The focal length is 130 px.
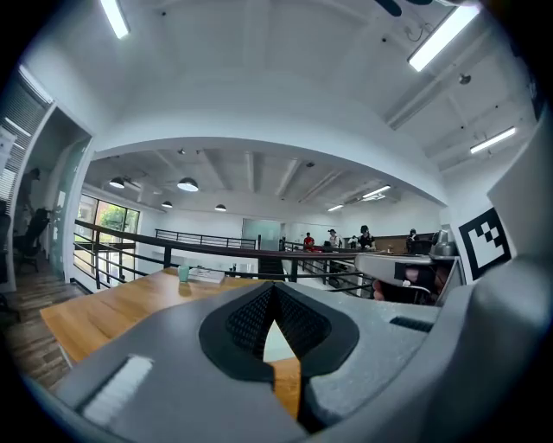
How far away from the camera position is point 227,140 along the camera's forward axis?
133.7 cm

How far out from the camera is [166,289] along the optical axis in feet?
1.864

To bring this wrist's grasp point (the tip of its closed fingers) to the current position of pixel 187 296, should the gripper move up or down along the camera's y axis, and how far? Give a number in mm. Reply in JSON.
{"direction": "down", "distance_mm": 373}

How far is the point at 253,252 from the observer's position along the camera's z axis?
121.7 cm

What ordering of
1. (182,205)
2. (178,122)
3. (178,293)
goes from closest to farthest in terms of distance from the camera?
(178,293)
(178,122)
(182,205)

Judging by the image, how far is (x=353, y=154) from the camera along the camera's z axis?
153.2 cm

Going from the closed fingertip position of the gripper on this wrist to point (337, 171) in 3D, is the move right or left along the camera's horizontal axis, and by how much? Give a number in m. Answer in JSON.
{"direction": "right", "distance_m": 2.216}

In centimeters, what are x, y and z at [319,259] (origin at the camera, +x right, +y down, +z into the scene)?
(47.0, 42.4, 127.7)

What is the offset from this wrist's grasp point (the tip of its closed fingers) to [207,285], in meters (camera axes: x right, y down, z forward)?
(-0.450, 0.399, 0.649)

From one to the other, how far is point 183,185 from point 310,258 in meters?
3.237

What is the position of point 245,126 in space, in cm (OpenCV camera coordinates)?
(-33.8, -110.4, 135.9)

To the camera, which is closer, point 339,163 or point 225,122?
point 225,122

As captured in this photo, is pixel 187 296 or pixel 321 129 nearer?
pixel 187 296

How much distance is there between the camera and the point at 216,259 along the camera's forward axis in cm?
654.4

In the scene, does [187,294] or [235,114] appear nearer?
[187,294]

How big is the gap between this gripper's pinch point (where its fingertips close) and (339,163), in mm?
1919

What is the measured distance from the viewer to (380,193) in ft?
13.189

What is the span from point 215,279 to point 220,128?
5.256 feet

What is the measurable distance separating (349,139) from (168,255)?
2.703 meters

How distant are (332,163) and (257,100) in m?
1.397

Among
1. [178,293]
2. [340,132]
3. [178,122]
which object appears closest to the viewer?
[178,293]

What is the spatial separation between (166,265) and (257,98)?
2.420 metres

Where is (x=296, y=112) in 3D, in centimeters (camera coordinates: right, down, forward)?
(32.2, -149.0, 152.6)

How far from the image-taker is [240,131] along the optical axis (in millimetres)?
1337

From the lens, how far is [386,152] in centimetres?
170.3

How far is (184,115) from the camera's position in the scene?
1.282m

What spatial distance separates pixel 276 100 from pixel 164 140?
1.626 m
